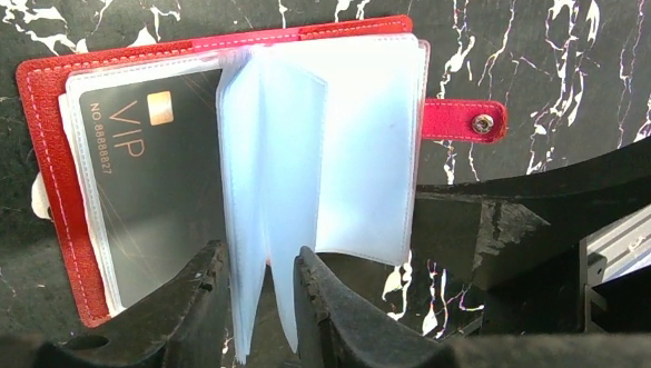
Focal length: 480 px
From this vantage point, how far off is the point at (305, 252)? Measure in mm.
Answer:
129
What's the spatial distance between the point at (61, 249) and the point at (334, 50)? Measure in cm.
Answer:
12.3
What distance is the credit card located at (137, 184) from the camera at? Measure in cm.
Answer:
17.4
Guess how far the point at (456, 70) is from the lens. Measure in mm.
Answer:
257
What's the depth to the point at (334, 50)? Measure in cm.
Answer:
17.6
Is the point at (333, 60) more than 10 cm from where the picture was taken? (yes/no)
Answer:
yes
